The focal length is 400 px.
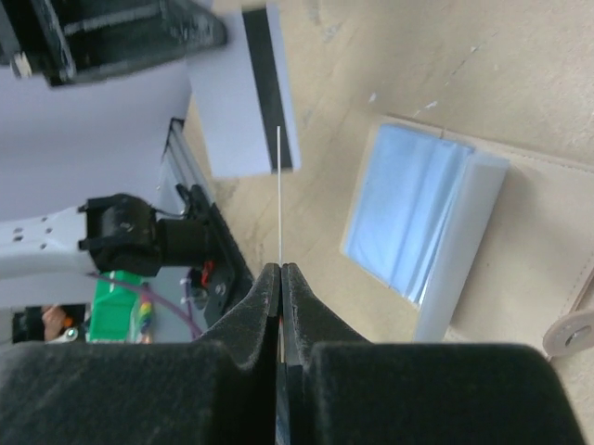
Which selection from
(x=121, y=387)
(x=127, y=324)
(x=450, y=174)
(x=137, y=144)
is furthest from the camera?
(x=127, y=324)

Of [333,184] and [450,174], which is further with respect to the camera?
[333,184]

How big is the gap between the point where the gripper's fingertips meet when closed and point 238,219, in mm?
331

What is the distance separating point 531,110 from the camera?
197 millimetres

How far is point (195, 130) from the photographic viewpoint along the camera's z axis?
0.629 meters

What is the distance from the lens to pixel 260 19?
0.199 m

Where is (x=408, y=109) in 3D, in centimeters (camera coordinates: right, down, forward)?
(7.2, -7.2, 26.2)

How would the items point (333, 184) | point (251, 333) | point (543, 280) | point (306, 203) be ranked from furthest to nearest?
point (306, 203)
point (333, 184)
point (543, 280)
point (251, 333)

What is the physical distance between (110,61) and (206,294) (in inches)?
14.48

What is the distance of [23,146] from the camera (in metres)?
0.630

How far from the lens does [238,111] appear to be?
0.710 feet

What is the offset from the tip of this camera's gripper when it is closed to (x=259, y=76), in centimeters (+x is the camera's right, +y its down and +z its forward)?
(-1.3, -9.3, 5.9)

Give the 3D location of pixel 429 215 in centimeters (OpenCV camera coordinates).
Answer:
(7.6, -0.4, 23.4)

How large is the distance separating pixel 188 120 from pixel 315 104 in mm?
366

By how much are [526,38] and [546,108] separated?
0.038 m

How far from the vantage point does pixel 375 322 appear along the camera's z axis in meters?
0.278

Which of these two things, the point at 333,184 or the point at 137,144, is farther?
the point at 137,144

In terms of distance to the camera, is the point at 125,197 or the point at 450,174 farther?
the point at 125,197

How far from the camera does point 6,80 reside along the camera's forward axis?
56.7 centimetres

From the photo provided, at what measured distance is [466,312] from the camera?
0.221m

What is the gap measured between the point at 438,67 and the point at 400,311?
0.498 feet

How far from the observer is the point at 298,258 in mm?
363

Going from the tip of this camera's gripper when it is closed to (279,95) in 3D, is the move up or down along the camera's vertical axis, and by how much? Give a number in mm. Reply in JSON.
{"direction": "up", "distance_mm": 84}

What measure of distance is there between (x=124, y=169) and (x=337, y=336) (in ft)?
2.407

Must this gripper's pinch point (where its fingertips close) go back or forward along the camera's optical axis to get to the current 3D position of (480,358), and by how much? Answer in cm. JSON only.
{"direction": "back", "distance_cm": 11.6}

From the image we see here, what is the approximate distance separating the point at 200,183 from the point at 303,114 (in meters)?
0.276

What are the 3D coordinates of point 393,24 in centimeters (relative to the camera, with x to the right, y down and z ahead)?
(6.5, -13.4, 27.6)
